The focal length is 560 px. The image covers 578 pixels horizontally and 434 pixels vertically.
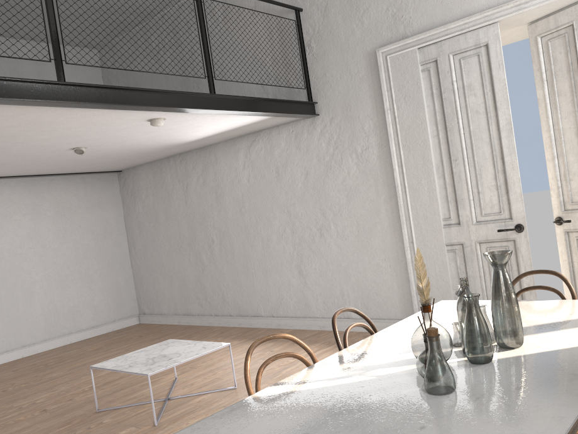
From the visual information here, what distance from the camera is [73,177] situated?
8402 millimetres

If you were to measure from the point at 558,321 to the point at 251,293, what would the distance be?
5089 mm

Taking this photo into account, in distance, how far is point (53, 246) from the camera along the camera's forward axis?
806 cm

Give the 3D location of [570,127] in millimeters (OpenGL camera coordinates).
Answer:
(2474, 782, -4920)

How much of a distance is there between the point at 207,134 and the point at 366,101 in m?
1.92

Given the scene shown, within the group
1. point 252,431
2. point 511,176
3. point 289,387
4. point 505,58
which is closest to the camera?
point 252,431

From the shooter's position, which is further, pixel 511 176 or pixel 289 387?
pixel 511 176

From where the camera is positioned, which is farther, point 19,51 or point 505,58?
point 505,58

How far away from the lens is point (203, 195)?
767 centimetres

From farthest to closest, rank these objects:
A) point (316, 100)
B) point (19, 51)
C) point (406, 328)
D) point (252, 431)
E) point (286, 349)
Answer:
point (19, 51), point (316, 100), point (286, 349), point (406, 328), point (252, 431)

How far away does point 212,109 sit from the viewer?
5038mm

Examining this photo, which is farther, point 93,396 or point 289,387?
point 93,396

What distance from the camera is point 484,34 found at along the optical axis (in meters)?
5.01

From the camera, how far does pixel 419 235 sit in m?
5.62

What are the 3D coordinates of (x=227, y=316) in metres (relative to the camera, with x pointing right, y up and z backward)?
(-0.84, -1.36, -7.59)

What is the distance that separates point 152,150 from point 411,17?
3533 mm

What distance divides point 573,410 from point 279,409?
2.97 ft

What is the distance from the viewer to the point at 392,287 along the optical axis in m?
5.88

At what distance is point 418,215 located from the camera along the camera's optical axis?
5.60m

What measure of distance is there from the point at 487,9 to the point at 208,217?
171 inches

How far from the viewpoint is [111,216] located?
8.82 meters

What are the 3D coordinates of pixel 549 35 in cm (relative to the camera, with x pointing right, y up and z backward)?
(232, 161, -498)

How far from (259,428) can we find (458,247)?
405 centimetres
